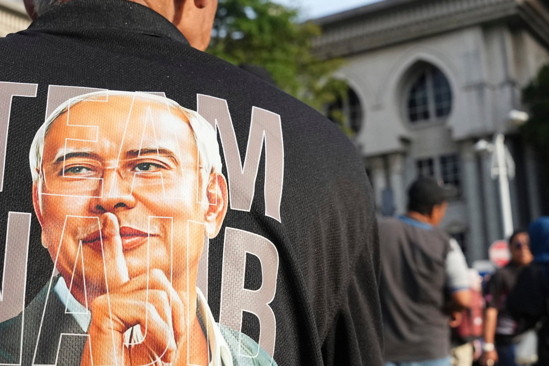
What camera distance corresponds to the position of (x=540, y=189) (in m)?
43.3

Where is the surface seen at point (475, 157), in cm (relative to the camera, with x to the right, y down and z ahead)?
(925, -116, 4221)

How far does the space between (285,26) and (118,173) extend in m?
31.5

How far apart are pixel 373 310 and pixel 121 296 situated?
0.43 metres

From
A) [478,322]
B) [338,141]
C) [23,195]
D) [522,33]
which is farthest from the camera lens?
[522,33]

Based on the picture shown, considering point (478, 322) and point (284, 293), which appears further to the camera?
point (478, 322)

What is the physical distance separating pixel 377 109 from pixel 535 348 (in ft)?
127

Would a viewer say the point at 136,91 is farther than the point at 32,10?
No

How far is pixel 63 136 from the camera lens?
1.26m

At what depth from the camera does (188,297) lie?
1243 millimetres

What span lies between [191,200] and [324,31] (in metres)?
45.7

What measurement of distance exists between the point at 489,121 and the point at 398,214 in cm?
3396

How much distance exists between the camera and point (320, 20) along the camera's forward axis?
46.4m

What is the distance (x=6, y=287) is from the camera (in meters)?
1.19

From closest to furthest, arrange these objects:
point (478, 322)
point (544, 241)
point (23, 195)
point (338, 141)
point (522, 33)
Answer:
point (23, 195) < point (338, 141) < point (544, 241) < point (478, 322) < point (522, 33)

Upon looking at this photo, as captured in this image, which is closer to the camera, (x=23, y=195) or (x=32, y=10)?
(x=23, y=195)

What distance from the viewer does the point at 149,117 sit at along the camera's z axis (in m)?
1.31

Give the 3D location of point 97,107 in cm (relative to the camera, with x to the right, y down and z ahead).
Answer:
(-24, -10, 129)

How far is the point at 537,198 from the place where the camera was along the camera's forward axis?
42.8m

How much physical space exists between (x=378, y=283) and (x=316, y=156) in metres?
0.26

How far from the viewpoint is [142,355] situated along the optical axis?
1205 millimetres

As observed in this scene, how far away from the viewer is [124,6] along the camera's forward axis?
1.43 metres

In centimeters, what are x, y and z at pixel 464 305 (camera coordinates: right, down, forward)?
(134, 86, 646)
